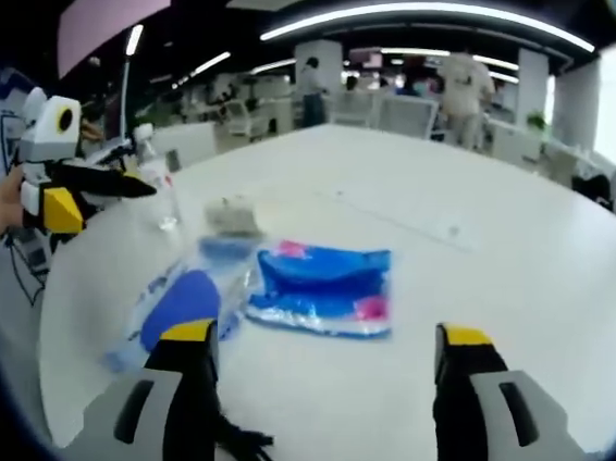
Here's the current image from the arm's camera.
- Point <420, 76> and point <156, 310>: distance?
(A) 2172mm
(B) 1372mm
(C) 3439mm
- C
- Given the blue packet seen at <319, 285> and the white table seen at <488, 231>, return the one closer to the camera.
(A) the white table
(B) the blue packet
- B
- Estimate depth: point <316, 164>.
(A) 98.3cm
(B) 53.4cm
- B
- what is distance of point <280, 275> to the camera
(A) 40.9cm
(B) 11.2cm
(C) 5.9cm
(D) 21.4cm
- D
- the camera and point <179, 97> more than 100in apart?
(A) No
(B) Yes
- B
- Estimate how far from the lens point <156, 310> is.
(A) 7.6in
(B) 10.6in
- A
